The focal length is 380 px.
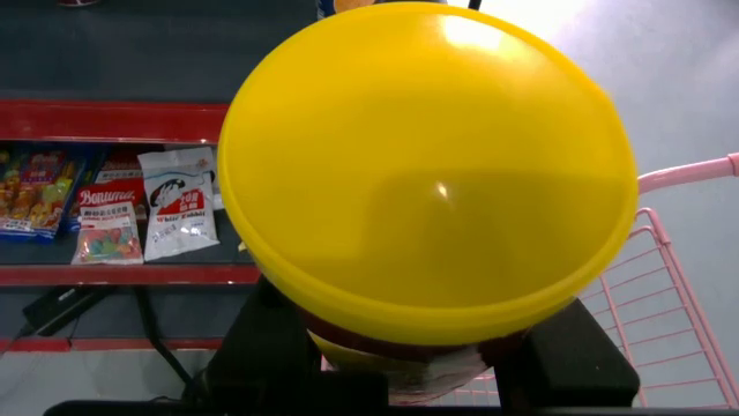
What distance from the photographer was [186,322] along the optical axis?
40.10 inches

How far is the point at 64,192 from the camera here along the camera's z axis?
724mm

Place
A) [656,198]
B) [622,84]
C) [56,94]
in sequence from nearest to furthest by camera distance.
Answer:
1. [56,94]
2. [656,198]
3. [622,84]

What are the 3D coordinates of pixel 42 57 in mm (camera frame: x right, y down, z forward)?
(-321, -151, 374)

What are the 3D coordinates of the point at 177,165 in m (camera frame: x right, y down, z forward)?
(-0.370, -0.086, 0.737)

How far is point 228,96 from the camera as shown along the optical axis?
353mm

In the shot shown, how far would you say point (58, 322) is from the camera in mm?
990

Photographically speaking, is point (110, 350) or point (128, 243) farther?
point (110, 350)

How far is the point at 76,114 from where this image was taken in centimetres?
35.3

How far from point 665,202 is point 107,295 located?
193.3cm

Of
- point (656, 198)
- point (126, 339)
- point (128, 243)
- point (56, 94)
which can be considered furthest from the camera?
point (656, 198)

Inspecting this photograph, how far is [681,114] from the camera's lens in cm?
175.6

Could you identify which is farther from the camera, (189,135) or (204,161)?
(204,161)

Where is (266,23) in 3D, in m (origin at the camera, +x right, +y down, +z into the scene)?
(-0.113, -0.209, 0.422)

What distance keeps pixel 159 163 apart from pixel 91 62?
0.387m

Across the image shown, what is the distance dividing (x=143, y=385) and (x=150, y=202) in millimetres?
596

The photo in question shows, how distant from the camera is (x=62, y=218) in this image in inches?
27.82

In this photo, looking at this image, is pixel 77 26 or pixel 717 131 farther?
pixel 717 131

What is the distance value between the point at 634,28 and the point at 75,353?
2.814 meters

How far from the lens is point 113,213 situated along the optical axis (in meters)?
0.701

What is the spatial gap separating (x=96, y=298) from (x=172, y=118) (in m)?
0.930

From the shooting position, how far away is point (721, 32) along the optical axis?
6.734ft

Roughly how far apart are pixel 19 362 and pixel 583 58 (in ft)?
8.284
